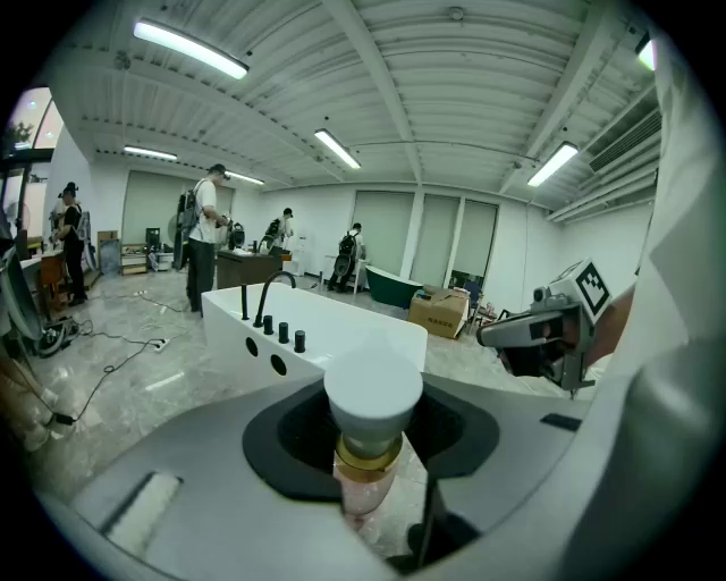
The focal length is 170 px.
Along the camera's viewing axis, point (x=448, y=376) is 1.49 m out.
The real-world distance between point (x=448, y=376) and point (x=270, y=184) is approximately 6.80 m.
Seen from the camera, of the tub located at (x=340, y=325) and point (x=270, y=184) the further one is point (x=270, y=184).
